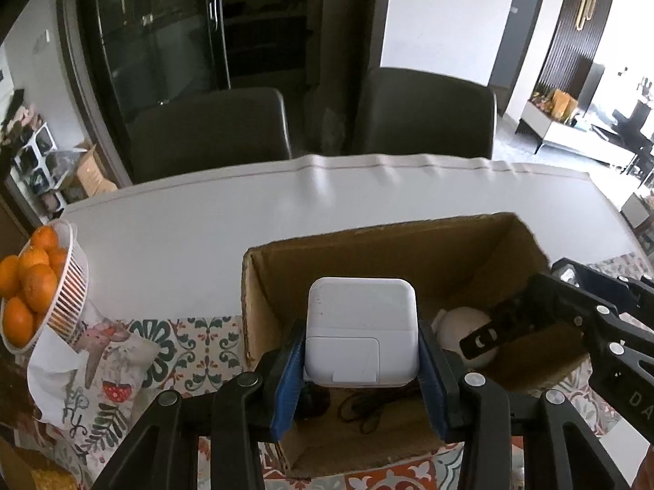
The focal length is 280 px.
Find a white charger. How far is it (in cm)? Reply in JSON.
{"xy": [361, 332], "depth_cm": 10.3}
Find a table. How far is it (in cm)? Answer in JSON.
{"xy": [181, 230], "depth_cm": 37.8}
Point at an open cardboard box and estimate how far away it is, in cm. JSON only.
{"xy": [495, 239], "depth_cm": 25.2}
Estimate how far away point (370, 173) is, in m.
0.484
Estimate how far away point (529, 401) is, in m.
0.068
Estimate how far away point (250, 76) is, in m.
2.416
